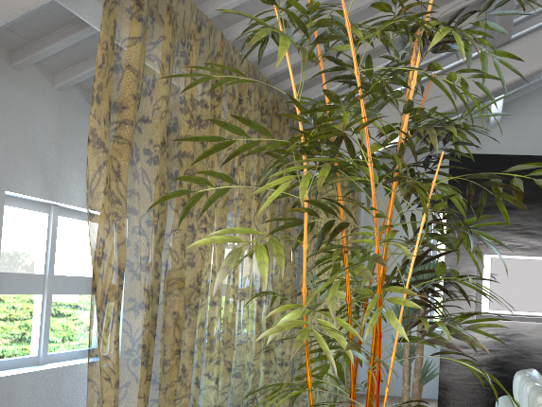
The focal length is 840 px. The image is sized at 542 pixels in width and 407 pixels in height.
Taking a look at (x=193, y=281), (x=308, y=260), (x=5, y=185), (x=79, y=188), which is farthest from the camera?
(x=308, y=260)

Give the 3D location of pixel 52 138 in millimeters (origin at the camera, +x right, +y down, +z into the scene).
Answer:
(-1191, -352, 4767)

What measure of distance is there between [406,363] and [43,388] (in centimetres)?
313

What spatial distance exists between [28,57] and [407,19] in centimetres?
254

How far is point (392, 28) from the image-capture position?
247cm

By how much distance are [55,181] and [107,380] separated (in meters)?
8.04

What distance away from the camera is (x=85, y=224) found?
552 centimetres

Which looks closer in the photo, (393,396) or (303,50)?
(303,50)

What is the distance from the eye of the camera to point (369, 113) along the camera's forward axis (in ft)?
7.82

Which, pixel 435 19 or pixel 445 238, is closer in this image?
pixel 435 19

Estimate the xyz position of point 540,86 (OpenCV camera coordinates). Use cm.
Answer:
(312, -136, 954)

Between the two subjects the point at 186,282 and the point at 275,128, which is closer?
the point at 186,282

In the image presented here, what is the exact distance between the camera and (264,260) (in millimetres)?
2231

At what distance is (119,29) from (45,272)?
280 cm

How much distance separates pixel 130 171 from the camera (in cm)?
727

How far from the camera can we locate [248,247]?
11957 mm

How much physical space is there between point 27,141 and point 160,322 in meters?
3.31

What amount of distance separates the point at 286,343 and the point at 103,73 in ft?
15.4

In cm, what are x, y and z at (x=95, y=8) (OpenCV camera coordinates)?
(-74, -82, 370)

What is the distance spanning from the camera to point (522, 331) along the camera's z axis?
25.5 ft

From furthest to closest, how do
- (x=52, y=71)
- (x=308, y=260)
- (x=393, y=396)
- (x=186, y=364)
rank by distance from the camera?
(x=308, y=260)
(x=186, y=364)
(x=393, y=396)
(x=52, y=71)

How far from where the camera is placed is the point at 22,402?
14.9 ft

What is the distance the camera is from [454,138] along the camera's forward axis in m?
2.68
